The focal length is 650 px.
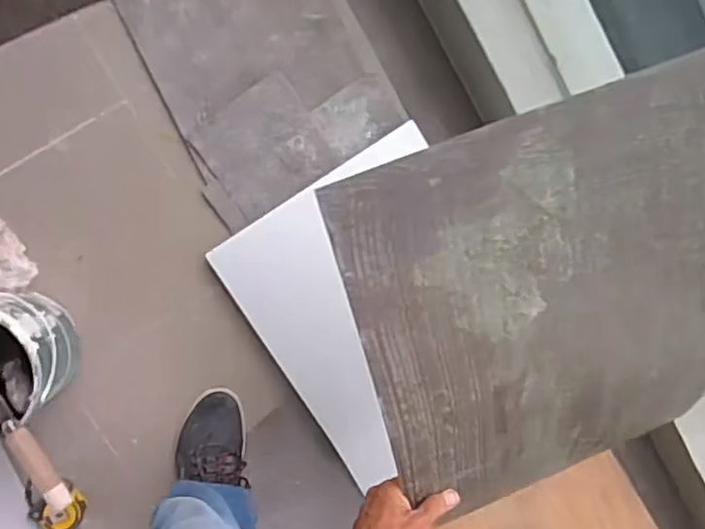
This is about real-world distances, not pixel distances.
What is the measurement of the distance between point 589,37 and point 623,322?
42.0 centimetres

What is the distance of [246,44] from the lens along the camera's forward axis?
0.923 m

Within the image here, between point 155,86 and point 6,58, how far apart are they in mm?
201

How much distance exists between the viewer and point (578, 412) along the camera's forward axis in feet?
2.073

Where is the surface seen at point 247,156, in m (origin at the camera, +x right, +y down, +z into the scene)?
(-0.152, -0.152, 0.931)

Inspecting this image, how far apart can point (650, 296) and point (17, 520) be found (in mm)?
855

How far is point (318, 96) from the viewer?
943mm

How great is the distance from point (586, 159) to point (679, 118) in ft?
0.271

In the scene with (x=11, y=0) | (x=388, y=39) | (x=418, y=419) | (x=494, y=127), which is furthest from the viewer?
(x=388, y=39)

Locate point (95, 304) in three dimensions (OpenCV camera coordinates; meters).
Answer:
(-0.372, 0.058, 0.915)

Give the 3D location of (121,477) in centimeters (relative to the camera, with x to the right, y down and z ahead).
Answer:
(-34.6, 31.8, 93.3)

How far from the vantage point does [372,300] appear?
1.673 ft

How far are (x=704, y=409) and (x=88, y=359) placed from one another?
34.27 inches

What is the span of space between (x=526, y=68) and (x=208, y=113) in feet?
1.408

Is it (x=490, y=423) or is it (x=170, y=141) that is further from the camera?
(x=170, y=141)

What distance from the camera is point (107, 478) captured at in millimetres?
926

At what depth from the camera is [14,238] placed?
2.896 feet

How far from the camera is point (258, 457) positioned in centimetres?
95.7

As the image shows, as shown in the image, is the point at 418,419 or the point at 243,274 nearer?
the point at 418,419

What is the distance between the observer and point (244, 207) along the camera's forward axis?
3.050 feet

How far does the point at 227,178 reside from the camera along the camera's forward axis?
92.5 cm

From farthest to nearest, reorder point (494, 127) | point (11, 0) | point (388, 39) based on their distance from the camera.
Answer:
1. point (388, 39)
2. point (11, 0)
3. point (494, 127)

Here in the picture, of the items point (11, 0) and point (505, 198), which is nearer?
point (505, 198)
